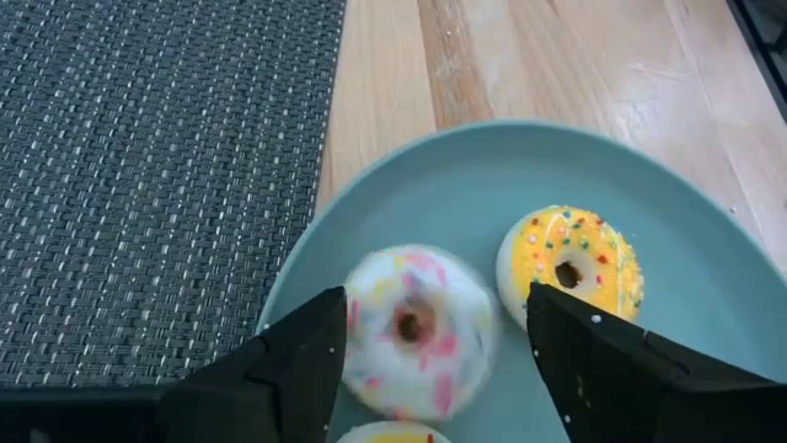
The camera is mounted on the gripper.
* **fingertip distance (the yellow donut at (x=569, y=261)) (mm):** 53
* **fingertips to the teal plate at (x=689, y=196) along approach axis (mm):** 55
* **jaw alignment to the teal plate at (x=689, y=196) (mm):** 106 to the right, 13 up
* **the pink-sprinkled white donut at (x=418, y=326) distance from lens (mm):** 113
* **left-right and up-down from the gripper axis to the pink-sprinkled white donut at (x=418, y=326) (mm):** 4 to the left, 10 down
